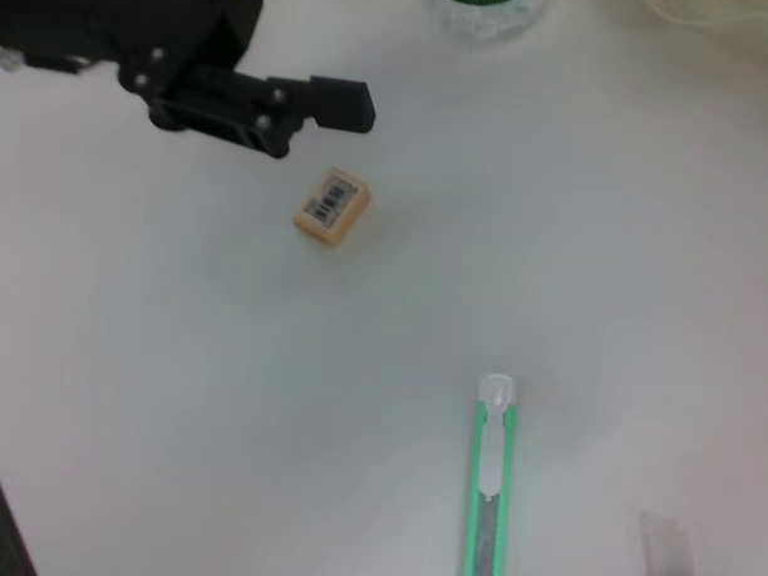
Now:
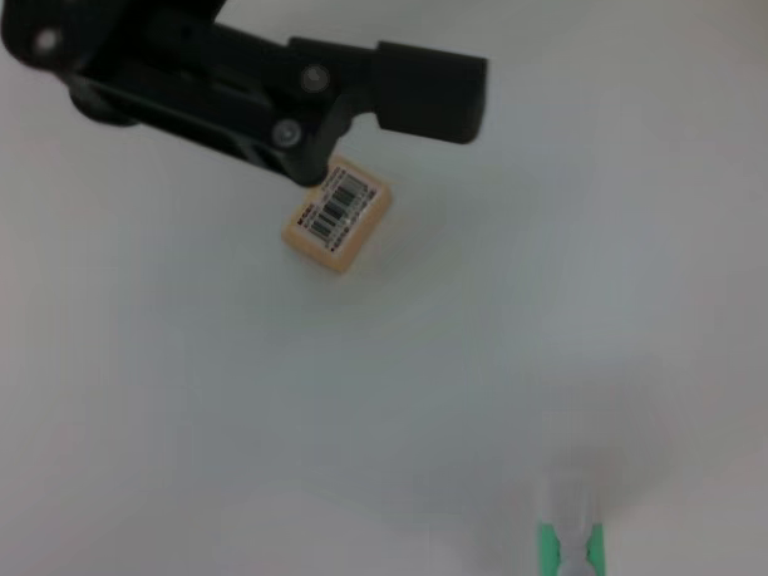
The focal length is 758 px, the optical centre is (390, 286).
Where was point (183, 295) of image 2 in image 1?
[225, 266]
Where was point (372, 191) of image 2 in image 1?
[355, 188]
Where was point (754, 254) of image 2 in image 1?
[619, 224]
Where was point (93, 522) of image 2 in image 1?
[159, 421]
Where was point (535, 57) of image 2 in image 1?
[469, 100]
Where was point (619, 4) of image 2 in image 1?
[527, 64]
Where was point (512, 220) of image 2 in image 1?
[454, 207]
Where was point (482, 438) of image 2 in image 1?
[432, 353]
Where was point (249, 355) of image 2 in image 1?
[270, 304]
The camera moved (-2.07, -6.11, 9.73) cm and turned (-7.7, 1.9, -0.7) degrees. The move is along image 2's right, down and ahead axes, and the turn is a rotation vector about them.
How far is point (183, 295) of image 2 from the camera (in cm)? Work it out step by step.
Match in image 1: (225, 266)
Lens distortion: small
Without the rotation = (225, 266) rotated by (7.7, -1.9, 0.7) degrees = (197, 160)
Parallax in y = 160 - 295 = -135 px
Pixels from centre = 160 - 286 = -126 px
Depth = (focal length * move down - pixels from centre * move ahead) / parallax = (758 * (-6.11) - (-126) * 9.73) / (-135) = (-4631.38 - (-1225.98)) / (-135) = -3405.4 / (-135) = 25.2 cm
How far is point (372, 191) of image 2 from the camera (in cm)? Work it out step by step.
Match in image 1: (355, 188)
Lens distortion: small
Without the rotation = (355, 188) rotated by (7.7, -1.9, 0.7) degrees = (330, 81)
Parallax in y = 81 - 191 = -110 px
Pixels from centre = 81 - 286 = -205 px
Depth = (focal length * move down - pixels from centre * move ahead) / parallax = (758 * (-6.11) - (-205) * 9.73) / (-110) = (-4631.38 - (-1994.65)) / (-110) = -2636.73 / (-110) = 24.0 cm
